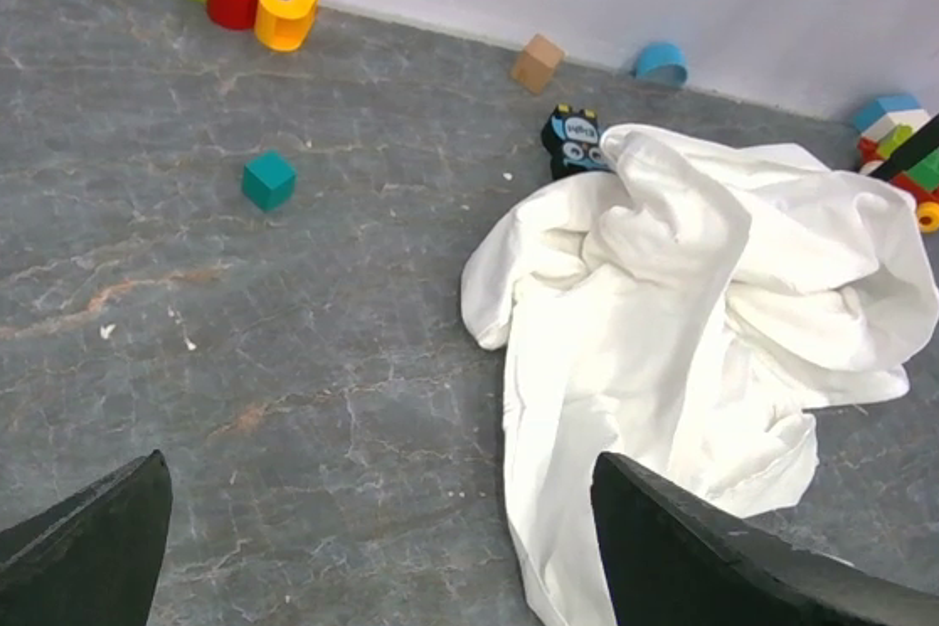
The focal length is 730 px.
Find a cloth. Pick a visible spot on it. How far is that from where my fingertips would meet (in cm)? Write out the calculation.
Where the fingertips would meet: at (380, 472), depth ~ 14.9 cm
Cloth: at (702, 293), depth ~ 45.8 cm
Ahead = object depth - fingertip depth = 45.8 - 14.9 = 30.9 cm
Right of the fingertips ~ 19.9 cm
Down from the fingertips ~ -7.4 cm
Distance = sqrt(ahead**2 + right**2 + down**2) = sqrt(30.9**2 + 19.9**2 + (-7.4)**2) = 37.5 cm
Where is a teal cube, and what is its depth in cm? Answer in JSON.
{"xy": [266, 184], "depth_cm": 46.8}
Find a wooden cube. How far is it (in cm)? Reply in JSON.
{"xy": [539, 58], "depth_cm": 59.9}
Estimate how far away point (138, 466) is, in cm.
13.3
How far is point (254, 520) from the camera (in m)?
0.397
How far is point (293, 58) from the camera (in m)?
0.557
